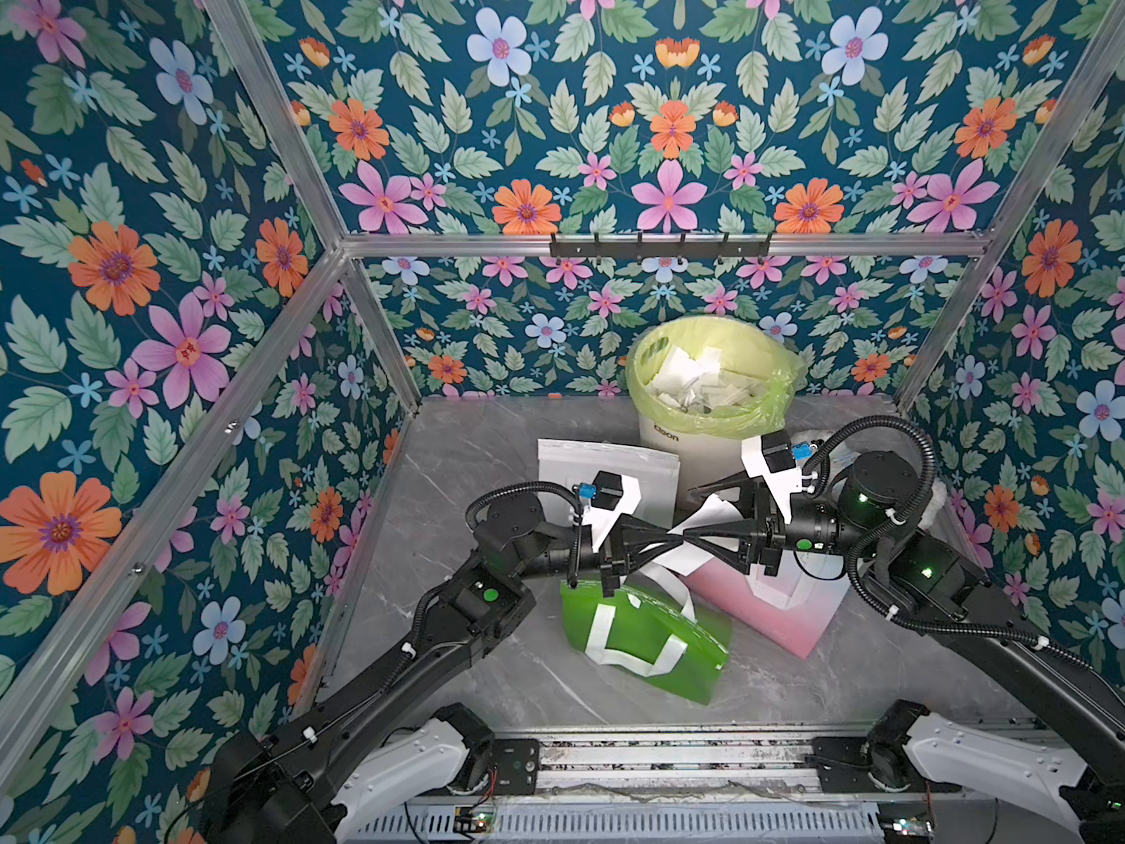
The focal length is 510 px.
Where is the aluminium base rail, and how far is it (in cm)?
(645, 764), 76.4 cm
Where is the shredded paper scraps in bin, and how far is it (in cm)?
(701, 382), 101.8 cm
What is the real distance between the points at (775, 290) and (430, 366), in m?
0.79
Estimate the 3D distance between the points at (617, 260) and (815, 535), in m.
0.68
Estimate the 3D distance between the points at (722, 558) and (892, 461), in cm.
19.1
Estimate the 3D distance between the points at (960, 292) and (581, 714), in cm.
105.1
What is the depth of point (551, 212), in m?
0.92
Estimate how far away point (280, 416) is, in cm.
83.3
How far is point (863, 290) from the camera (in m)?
1.04
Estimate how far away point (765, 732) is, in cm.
79.8
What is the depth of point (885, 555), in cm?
49.1
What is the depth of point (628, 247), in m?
0.93
